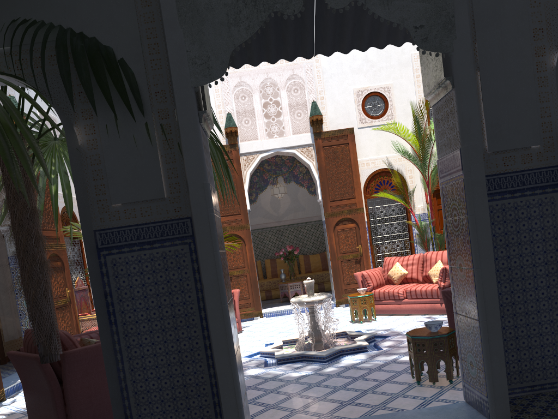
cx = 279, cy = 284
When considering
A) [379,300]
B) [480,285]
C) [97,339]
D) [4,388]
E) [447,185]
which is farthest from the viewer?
[379,300]

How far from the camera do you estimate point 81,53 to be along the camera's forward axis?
84.5 inches

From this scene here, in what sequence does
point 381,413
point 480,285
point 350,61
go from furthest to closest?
point 350,61 → point 381,413 → point 480,285

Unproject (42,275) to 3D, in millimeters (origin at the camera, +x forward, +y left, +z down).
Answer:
(2680, 1329, -55)

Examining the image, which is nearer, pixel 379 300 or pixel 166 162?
pixel 166 162

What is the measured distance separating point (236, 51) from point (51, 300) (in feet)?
5.89

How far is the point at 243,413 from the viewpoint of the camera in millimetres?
2086

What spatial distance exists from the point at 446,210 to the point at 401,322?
10.2 ft

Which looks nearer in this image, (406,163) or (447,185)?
(447,185)

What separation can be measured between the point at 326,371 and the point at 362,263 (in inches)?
137

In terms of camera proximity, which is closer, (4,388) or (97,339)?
(97,339)

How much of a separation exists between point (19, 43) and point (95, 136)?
0.54 metres

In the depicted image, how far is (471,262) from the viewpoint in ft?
6.80

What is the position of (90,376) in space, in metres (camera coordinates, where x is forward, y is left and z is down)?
(3.03, 1.20, 0.58)

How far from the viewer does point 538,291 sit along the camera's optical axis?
7.74 ft

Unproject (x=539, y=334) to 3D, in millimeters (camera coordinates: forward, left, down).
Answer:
(2376, -1295, 247)

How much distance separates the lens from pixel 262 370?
397 cm

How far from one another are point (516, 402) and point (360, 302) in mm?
3196

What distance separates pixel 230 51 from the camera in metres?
1.97

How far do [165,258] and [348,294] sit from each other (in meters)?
4.90

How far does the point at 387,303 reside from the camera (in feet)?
18.9

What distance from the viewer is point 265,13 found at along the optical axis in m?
1.96

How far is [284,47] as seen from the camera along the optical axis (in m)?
2.88
